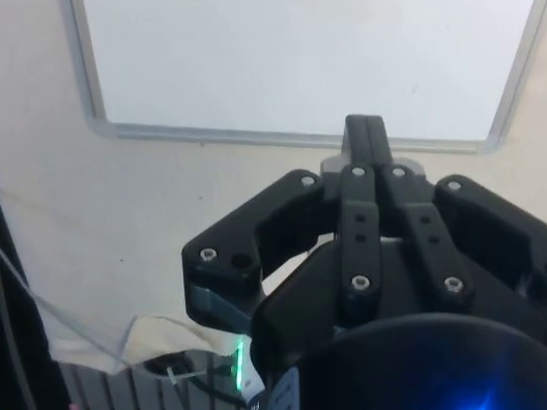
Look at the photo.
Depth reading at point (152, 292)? 79.0cm
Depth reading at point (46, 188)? 67.6cm
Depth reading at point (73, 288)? 79.2cm
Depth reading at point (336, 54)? 54.6cm
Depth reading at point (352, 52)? 54.5cm
